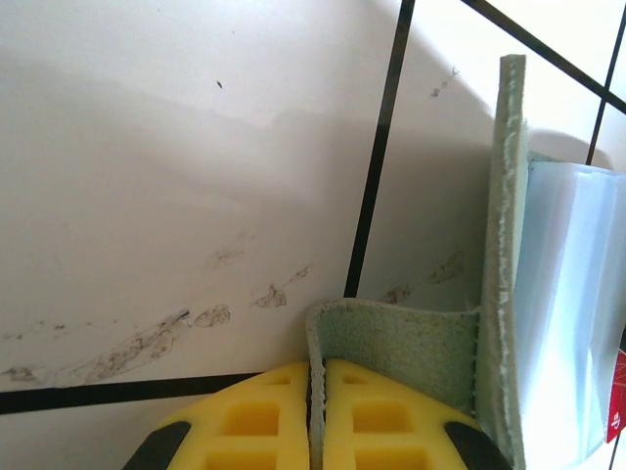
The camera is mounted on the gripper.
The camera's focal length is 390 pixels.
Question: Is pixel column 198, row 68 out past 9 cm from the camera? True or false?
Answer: false

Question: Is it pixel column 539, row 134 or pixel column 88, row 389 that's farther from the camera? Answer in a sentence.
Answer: The more distant is pixel column 539, row 134.

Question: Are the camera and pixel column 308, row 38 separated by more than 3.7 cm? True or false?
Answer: true

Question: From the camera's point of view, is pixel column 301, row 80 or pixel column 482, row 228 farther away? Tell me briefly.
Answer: pixel column 482, row 228

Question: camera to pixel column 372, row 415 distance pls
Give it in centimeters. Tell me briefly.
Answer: Looks like 7.1 cm.

